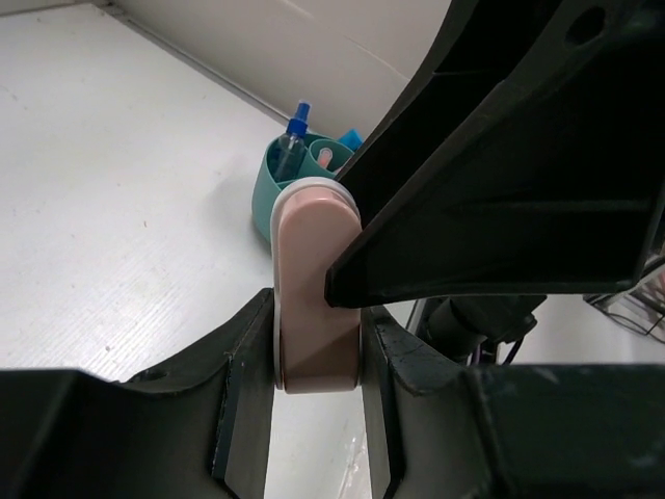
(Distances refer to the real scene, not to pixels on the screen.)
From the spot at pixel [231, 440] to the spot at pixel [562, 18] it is 11.5 centimetres.
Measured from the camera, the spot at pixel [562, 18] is 8.9 centimetres away.
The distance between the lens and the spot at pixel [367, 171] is 12.9 centimetres.
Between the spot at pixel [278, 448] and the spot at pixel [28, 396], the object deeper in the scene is the spot at pixel [278, 448].
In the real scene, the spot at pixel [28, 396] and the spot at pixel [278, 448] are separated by 35.5 centimetres, point to point.
